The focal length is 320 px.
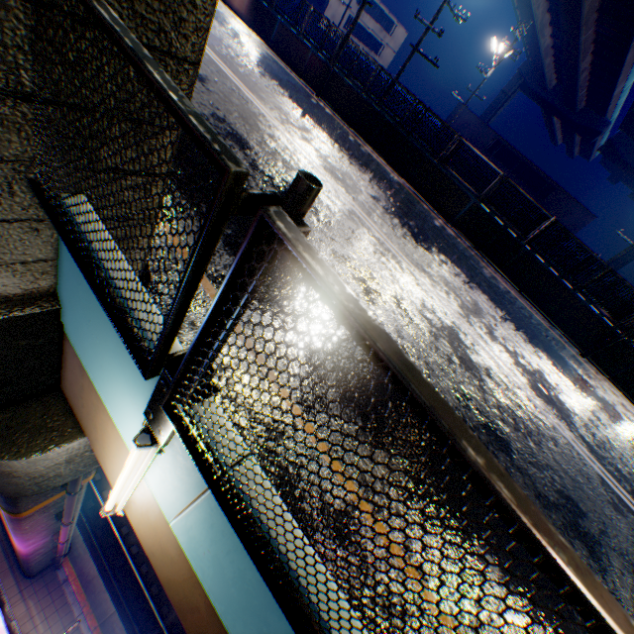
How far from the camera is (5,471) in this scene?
3.28m

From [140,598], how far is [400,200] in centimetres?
2071

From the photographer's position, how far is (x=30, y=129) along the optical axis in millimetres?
1716

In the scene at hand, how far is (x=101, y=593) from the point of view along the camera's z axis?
1317cm

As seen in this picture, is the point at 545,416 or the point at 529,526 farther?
the point at 545,416

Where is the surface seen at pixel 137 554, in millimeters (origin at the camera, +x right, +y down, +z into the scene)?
(-8725, 11513, 15383)

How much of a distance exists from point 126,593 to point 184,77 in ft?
67.3

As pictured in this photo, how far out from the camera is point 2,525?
1288 cm

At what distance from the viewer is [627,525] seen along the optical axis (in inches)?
239

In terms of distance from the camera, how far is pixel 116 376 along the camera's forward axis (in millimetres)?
2299

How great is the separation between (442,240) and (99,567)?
2021 centimetres

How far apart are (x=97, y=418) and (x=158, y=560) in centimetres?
144

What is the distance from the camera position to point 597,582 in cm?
60

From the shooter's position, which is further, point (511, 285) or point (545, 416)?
point (511, 285)

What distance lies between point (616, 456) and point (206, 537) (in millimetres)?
10241

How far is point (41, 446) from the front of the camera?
10.7 feet

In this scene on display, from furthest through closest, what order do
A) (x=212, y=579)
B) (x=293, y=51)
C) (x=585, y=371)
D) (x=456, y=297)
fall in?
(x=293, y=51) > (x=585, y=371) > (x=456, y=297) > (x=212, y=579)

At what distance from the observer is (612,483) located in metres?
6.81

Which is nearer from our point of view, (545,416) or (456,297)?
(545,416)

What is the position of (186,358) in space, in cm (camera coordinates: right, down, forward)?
(-51, 16, 124)

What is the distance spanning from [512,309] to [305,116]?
10.5 metres

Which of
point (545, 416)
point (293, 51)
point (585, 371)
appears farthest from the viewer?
point (293, 51)

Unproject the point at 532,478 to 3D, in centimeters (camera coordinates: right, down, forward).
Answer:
(363, 273, 534)
